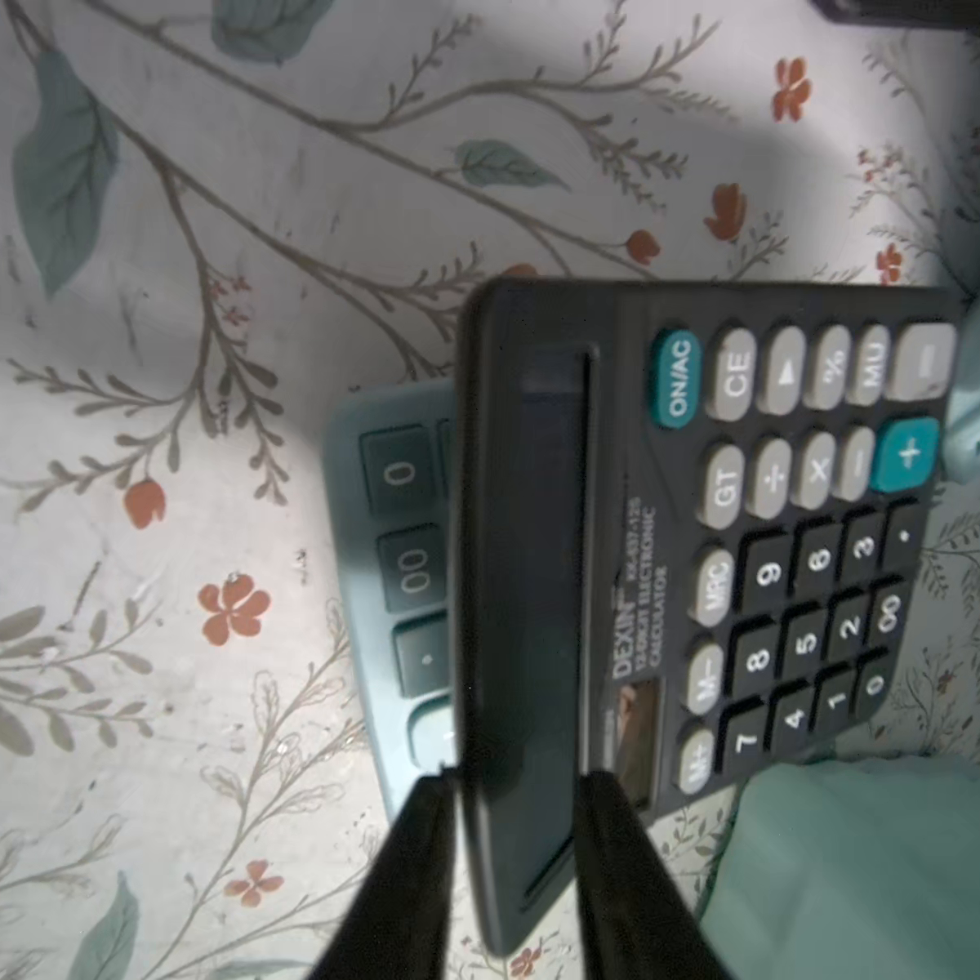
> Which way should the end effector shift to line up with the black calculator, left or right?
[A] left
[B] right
[B]
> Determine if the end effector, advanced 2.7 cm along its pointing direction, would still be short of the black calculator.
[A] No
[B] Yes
[B]
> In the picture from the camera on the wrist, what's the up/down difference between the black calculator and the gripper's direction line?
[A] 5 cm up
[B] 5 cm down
[A]
